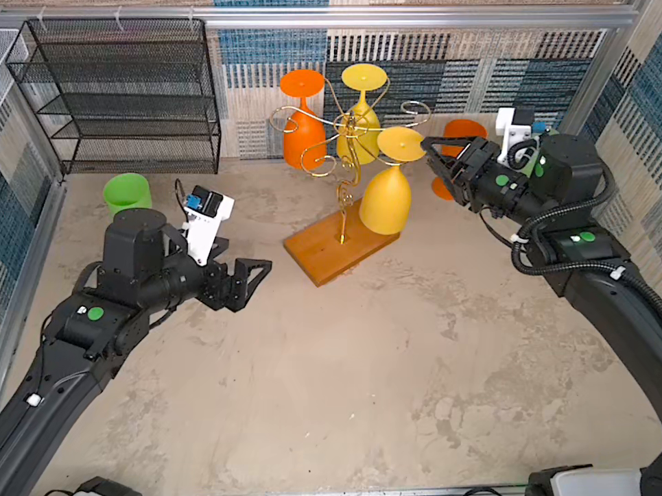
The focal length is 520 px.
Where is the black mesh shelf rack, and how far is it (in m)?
(114, 96), 1.130 m
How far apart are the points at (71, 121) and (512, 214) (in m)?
0.912
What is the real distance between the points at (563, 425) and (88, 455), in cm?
76.9
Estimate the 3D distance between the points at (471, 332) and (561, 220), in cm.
41.6
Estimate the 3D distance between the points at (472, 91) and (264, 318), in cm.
67.8
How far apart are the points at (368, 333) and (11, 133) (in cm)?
82.9
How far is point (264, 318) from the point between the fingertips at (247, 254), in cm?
27.9
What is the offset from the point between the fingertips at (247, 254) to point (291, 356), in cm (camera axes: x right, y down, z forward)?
6.4, 20.0, 19.9
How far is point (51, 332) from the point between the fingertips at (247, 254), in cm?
29.5
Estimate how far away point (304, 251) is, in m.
1.058
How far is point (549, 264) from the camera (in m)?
0.586
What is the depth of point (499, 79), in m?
1.127
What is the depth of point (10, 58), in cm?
87.7
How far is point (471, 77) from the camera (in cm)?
112.8
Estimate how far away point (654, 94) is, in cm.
95.0
